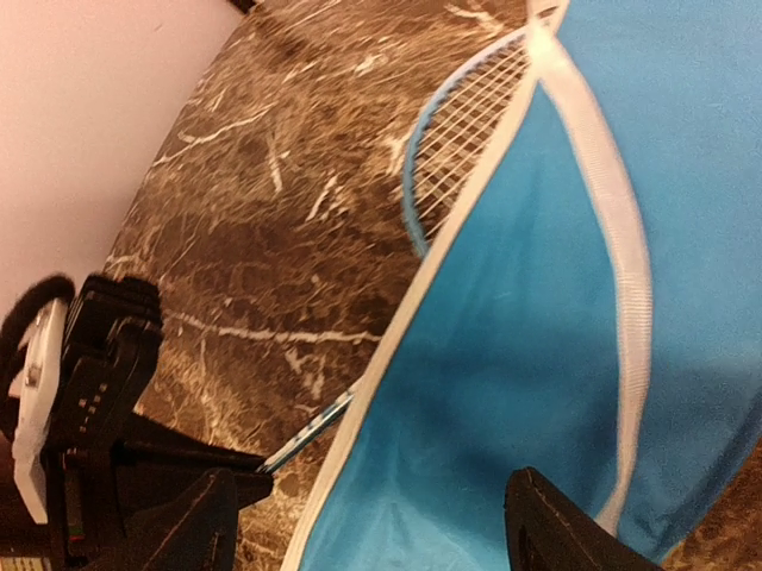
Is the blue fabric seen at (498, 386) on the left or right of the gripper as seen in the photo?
right
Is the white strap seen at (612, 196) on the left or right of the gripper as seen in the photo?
right
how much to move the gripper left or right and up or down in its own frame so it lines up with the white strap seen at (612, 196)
10.8 centimetres to the right, 5.5 centimetres up
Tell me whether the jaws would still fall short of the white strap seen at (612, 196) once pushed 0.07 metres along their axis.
yep
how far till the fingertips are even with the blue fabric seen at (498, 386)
6.3 centimetres
